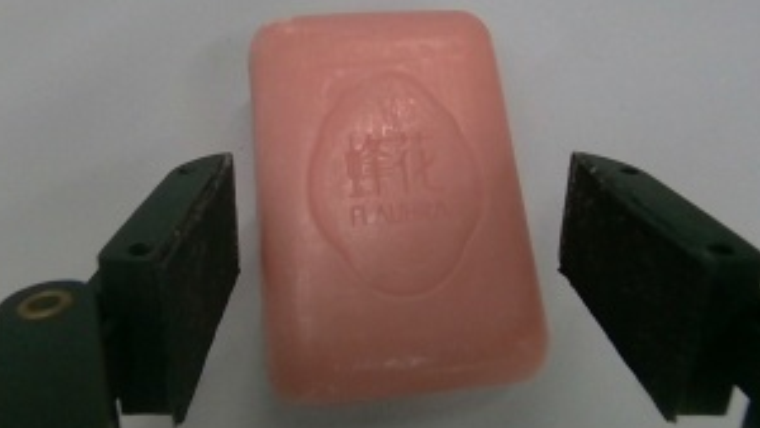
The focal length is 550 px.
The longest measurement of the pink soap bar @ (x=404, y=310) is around 7cm.
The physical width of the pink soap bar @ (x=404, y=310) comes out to 5cm.
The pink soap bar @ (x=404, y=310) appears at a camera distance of 10cm.
